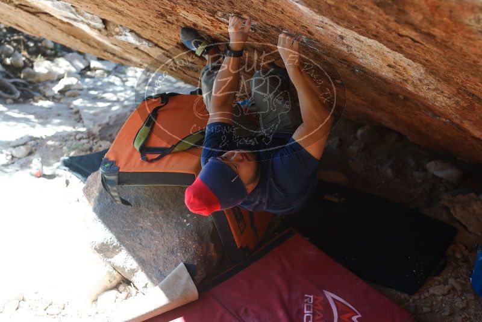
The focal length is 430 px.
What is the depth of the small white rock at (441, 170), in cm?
312.9
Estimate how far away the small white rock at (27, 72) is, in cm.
605.9
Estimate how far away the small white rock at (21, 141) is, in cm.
421.9
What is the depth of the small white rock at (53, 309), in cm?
270.1
